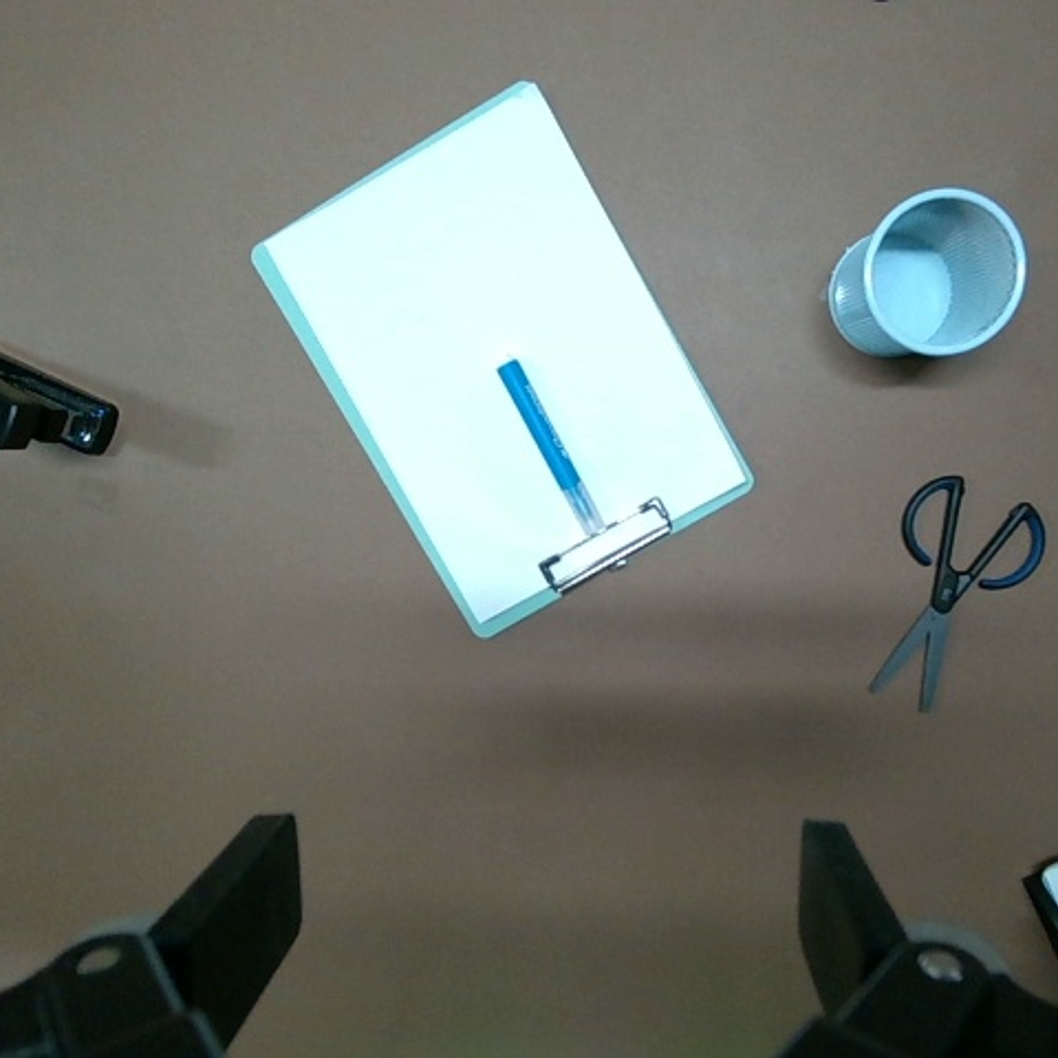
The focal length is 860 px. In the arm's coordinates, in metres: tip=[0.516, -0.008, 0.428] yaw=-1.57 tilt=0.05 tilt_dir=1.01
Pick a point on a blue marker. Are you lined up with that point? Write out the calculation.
Blue marker: at (512, 373)
Spot straight below the gripper: (616, 564)
Gap right in the picture: about -0.068 m
Gap up in the picture: about 0.129 m
Picture right, in the arm's axes = (cos(yaw), sin(yaw)) = (cos(-1.57), sin(-1.57)) = (0.001, -1.000)
Picture up, in the arm's axes = (-sin(yaw), cos(yaw)) = (1.000, 0.001)
Move = gap right * picture right + gap up * picture up = -0.068 * (0.001, -1.000) + 0.129 * (1.000, 0.001) = (0.129, 0.068) m
Target = tip + move = (0.516, -0.008) + (0.129, 0.068) = (0.645, 0.060) m
Distance to move = sqrt(0.129^2 + 0.068^2) = 0.146 m
Lined up (within 0.02 m)? 0.146 >= 0.02, so no
